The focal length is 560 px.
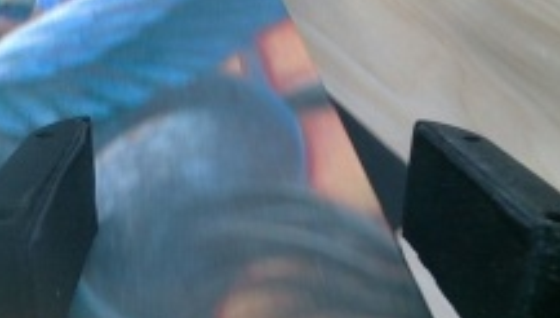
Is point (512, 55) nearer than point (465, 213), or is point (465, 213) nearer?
point (465, 213)

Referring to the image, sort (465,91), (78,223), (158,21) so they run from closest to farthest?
1. (78,223)
2. (158,21)
3. (465,91)

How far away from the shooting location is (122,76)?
119 mm

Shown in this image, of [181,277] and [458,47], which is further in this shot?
[458,47]

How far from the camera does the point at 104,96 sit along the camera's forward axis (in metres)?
0.11

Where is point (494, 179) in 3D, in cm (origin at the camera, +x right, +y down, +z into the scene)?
(2.9, 0.3, 8.1)

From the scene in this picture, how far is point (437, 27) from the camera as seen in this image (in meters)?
0.20

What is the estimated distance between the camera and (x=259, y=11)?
0.12m

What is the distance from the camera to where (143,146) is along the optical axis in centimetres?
9.5

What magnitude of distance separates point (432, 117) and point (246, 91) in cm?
10.0

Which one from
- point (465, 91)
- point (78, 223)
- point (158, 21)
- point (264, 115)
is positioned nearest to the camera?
point (78, 223)

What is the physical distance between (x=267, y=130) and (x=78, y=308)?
42mm

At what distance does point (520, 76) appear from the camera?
0.635 feet

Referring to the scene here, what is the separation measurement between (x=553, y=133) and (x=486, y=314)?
0.12m

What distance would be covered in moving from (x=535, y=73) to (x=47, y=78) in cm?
15.4

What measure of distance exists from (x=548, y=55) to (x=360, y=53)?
0.201 ft

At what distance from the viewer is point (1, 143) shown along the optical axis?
0.10 m

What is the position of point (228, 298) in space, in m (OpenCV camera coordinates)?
(-0.008, 0.020, 0.084)

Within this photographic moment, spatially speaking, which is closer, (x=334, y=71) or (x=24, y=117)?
(x=24, y=117)

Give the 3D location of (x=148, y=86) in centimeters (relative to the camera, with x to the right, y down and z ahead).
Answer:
(-2.5, -1.4, 10.3)

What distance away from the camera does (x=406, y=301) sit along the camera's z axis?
0.09 meters

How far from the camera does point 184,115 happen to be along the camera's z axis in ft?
0.32

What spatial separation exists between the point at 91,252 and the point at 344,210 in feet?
0.13
